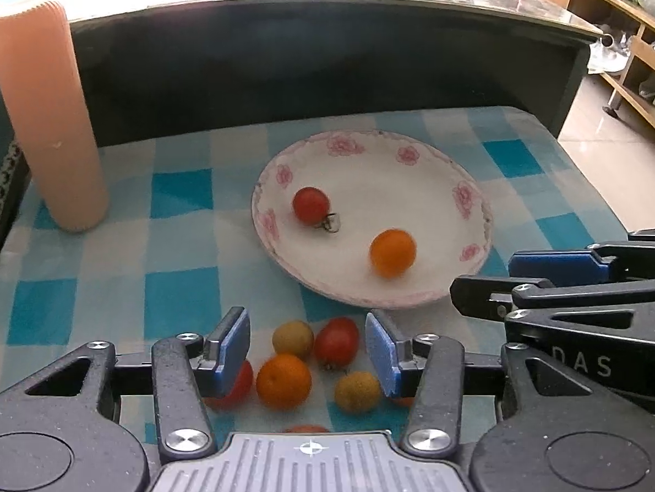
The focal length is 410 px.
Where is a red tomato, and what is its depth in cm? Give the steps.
Location: (337, 342)
Edge pixels: (336, 318), (336, 368)
Size in the image = 368 − 318 = 50 px
Actual size ≈ 3.0 cm
Distance = focal length × actual size ÷ size in the image = 410 × 3.0 ÷ 50 = 24.6 cm
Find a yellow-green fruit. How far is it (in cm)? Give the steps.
Location: (294, 337)
Edge pixels: (273, 333), (313, 342)
Size in the image = √((313 − 273)² + (342 − 333)²) = 41 px
Actual size ≈ 2.5 cm
Distance = focal length × actual size ÷ size in the image = 410 × 2.5 ÷ 41 = 25.0 cm
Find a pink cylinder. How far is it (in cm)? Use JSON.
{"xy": [28, 36], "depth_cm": 18.4}
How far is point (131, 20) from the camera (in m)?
0.28
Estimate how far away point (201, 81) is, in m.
0.35
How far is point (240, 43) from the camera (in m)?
0.33
